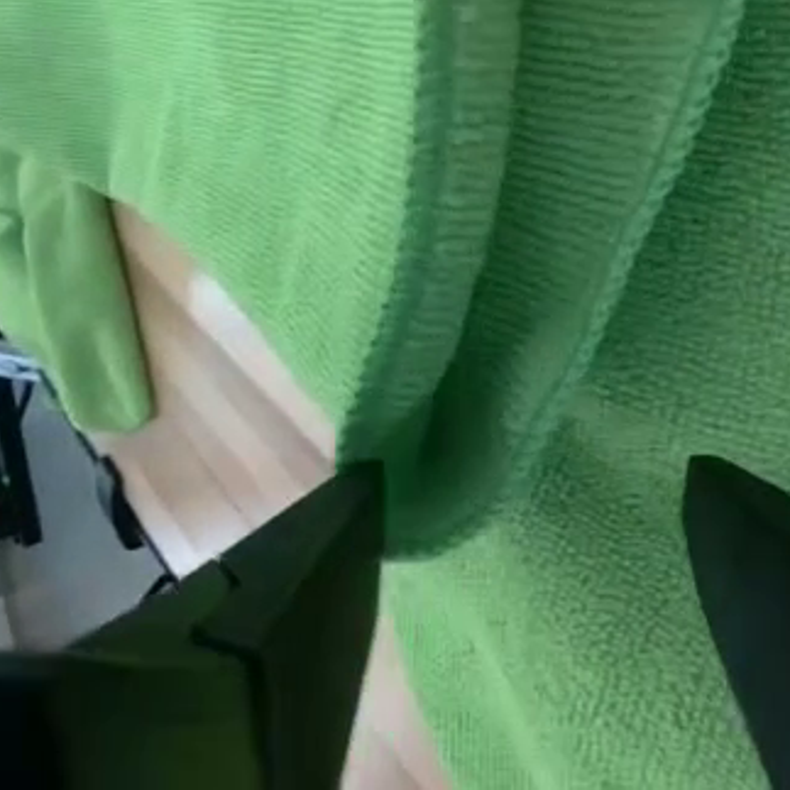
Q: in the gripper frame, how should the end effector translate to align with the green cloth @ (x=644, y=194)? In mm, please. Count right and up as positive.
+16, +38
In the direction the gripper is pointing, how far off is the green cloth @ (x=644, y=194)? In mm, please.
17
